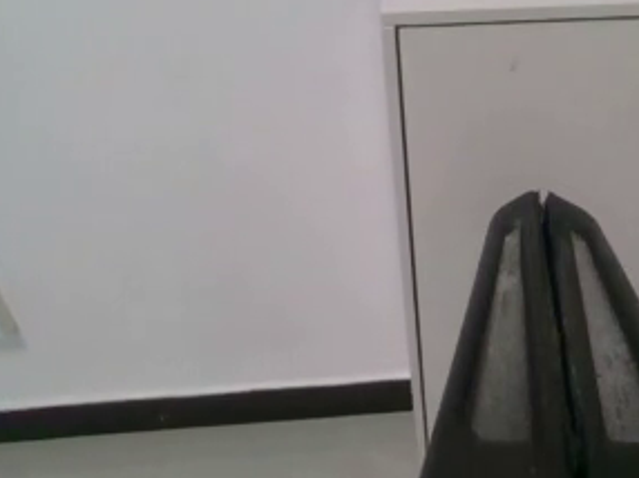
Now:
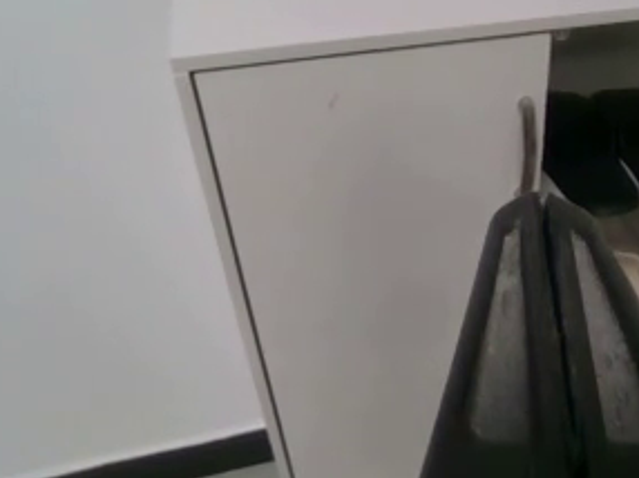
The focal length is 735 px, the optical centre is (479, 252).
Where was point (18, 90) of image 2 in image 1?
[231, 43]
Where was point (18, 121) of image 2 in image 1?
[227, 71]
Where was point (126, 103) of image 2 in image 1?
[317, 62]
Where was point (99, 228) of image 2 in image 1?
[279, 174]
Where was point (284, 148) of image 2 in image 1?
[467, 104]
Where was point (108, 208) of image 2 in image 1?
[289, 156]
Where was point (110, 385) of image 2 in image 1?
[268, 318]
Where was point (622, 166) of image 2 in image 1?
out of view
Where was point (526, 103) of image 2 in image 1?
out of view
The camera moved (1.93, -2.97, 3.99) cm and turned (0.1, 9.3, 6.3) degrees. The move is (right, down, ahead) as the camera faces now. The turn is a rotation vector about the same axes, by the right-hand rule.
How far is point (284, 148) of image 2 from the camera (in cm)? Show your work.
Same point in image 1: (467, 104)
Lens distortion: small
Without the rotation = (467, 104) rotated by (-0.1, -9.3, -6.3) degrees = (330, 112)
Parallax in x = 330 - 284 = 46 px
Pixels from centre = 330 - 479 = -149 px
Depth = (focal length * move right - pixels from centre * move ahead) / parallax = (735 * 1.93 - (-149) * 3.99) / 46 = (1418.55 - (-594.51)) / 46 = 2013.06 / 46 = 43.8 cm
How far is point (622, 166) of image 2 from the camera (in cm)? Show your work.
Same point in image 1: out of view, so can't triangulate
Depth: about 66.0 cm
